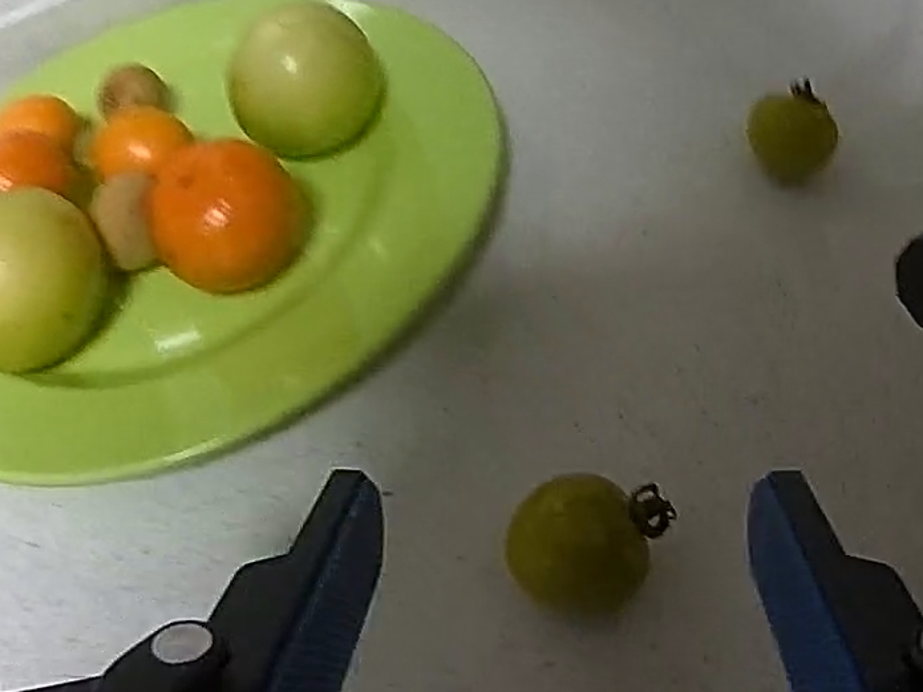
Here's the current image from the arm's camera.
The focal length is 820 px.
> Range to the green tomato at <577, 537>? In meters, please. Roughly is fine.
~0.15 m.
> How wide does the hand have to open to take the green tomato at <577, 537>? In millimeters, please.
~27 mm.
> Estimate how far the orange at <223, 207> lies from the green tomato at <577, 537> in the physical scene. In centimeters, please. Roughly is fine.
~12 cm.
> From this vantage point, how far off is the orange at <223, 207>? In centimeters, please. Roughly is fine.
~19 cm.
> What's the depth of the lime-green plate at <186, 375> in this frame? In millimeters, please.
~187 mm.
